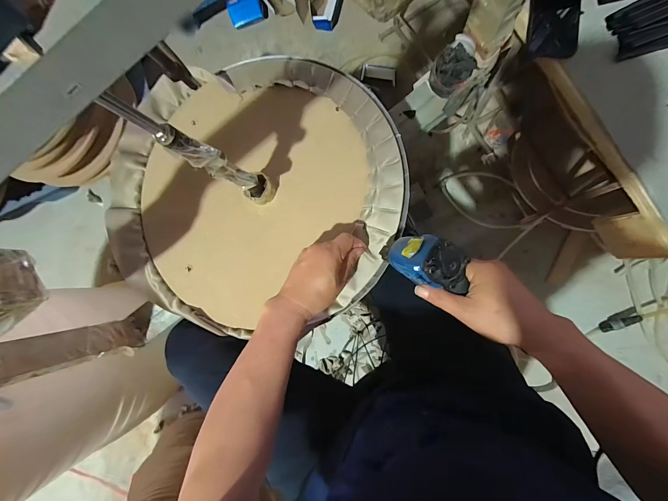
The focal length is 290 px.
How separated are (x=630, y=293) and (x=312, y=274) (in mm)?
1026

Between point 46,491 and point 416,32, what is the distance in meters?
2.53

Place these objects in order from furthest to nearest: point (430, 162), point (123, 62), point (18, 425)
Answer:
point (430, 162) → point (18, 425) → point (123, 62)

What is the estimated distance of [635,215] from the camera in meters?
0.50

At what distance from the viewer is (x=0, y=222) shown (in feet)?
4.00

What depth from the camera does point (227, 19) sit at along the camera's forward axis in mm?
1143

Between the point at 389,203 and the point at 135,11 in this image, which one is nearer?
the point at 135,11

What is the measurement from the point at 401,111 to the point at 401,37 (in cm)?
63.2

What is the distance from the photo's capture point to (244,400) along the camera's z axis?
0.32 metres

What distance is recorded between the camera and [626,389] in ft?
0.90

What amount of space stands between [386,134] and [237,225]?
0.966 feet

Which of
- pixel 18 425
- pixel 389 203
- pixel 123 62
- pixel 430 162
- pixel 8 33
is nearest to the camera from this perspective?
pixel 8 33

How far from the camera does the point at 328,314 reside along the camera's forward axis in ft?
1.51

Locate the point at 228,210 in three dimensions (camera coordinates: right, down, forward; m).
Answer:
(-0.183, -0.069, 0.504)

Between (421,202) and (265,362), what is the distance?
0.77 metres

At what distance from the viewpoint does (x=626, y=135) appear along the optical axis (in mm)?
468

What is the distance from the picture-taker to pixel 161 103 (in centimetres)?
54.4

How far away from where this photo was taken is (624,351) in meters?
0.85

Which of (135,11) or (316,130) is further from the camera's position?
(316,130)

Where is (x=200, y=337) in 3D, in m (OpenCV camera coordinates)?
(-0.226, 0.147, 0.492)

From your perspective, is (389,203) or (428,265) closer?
(428,265)

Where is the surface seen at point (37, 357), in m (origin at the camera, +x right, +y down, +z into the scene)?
(-0.517, 0.186, 0.507)

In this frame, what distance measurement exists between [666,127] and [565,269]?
557 millimetres
